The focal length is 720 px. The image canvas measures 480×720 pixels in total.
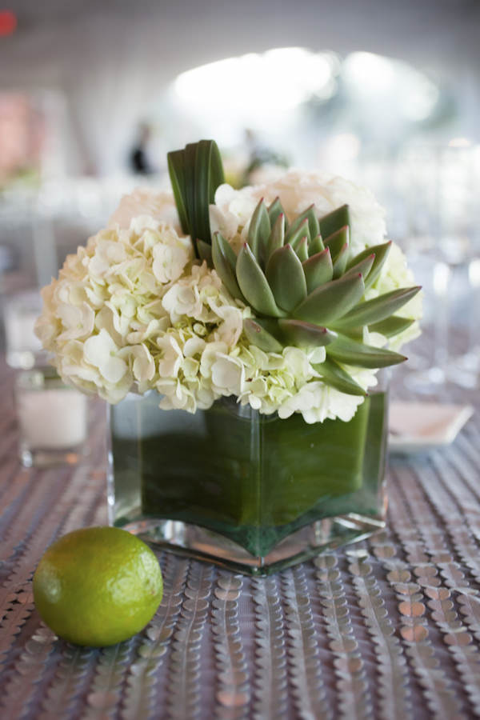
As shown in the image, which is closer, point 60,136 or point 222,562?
point 222,562

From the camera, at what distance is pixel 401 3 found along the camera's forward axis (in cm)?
720

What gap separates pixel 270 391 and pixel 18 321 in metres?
0.50

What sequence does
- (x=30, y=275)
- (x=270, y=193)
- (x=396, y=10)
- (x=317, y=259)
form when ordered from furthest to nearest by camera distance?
1. (x=396, y=10)
2. (x=30, y=275)
3. (x=270, y=193)
4. (x=317, y=259)

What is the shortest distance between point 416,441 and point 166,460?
0.35 metres

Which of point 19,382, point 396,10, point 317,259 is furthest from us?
point 396,10

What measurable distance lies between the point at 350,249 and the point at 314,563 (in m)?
0.24

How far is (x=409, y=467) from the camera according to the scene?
802 mm

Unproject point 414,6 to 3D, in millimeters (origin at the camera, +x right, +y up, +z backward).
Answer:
(1740, 3517, -7203)

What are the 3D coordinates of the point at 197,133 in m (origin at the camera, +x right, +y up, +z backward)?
(-0.51, 2.68, -8.54)

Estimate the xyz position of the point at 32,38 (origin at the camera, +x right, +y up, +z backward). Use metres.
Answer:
(-2.23, 3.45, -7.77)

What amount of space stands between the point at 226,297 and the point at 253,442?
0.34 feet

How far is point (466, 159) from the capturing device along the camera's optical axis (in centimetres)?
114

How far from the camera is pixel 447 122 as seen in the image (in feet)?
25.1

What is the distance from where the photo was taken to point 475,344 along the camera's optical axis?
1.45m

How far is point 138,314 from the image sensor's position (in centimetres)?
50

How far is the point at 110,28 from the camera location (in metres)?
7.78

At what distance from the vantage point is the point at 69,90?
7.98m

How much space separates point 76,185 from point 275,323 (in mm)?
7584

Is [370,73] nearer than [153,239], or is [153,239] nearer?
[153,239]

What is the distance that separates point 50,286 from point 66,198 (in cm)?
587

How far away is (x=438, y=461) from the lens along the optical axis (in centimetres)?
82

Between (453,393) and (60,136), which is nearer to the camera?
(453,393)
